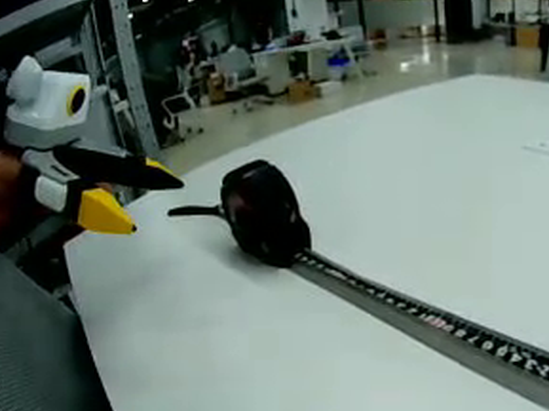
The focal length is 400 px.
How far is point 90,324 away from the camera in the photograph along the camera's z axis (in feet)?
1.262

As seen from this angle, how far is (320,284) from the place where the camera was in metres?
0.308

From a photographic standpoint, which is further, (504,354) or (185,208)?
(185,208)

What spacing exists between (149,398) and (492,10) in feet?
20.932

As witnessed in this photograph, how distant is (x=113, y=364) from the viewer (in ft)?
1.031

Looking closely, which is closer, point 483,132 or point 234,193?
point 234,193

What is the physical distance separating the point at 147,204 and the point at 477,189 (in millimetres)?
499

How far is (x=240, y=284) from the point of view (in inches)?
13.63

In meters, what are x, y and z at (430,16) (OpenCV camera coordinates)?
(2.156, -3.023, 5.449)

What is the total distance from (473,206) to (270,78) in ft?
16.067

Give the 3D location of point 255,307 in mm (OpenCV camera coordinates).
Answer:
(-17, 77, 307)

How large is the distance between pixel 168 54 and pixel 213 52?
735 millimetres

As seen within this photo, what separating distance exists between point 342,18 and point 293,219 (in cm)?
630.7

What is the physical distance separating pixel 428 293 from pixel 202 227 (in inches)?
12.27

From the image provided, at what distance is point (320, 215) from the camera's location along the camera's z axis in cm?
43.0

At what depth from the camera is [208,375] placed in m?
0.254

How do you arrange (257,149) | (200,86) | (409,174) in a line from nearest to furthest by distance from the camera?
(409,174), (257,149), (200,86)

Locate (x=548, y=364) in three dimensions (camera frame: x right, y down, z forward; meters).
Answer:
(0.146, 0.087, 0.170)

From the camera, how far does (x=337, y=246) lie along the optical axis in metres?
0.362

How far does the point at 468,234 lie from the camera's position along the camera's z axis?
0.305 metres

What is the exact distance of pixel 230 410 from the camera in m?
0.223

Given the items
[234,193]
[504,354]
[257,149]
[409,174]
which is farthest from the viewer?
[257,149]
